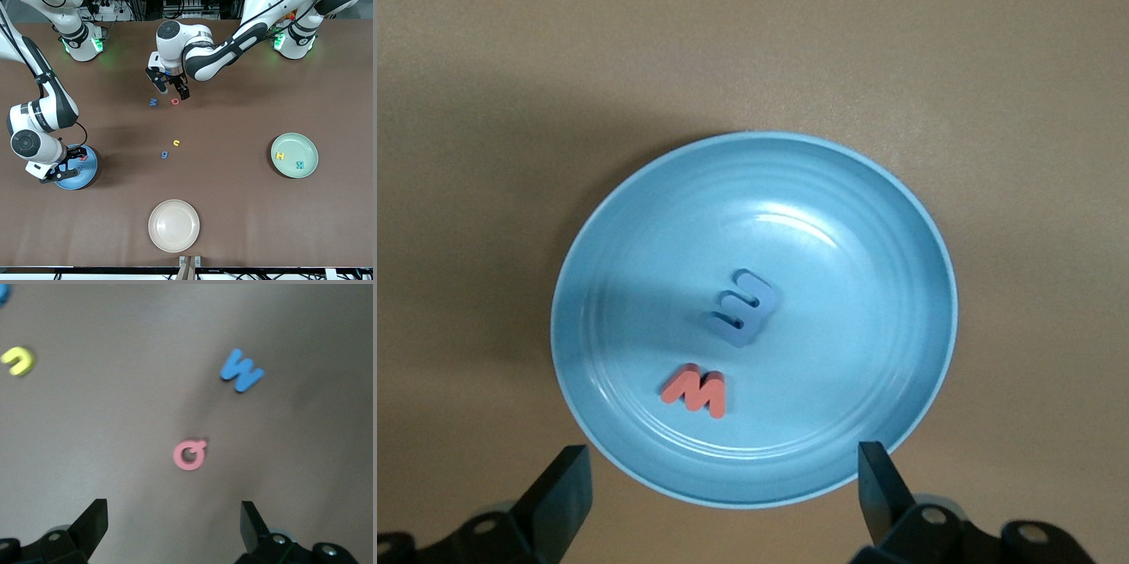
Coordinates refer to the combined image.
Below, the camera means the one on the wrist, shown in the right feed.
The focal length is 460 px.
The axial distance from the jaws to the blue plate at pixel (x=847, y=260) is 8 centimetres.
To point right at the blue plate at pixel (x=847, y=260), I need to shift 6 centimetres to the right and 6 centimetres up.
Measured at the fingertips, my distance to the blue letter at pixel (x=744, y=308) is 8 centimetres.
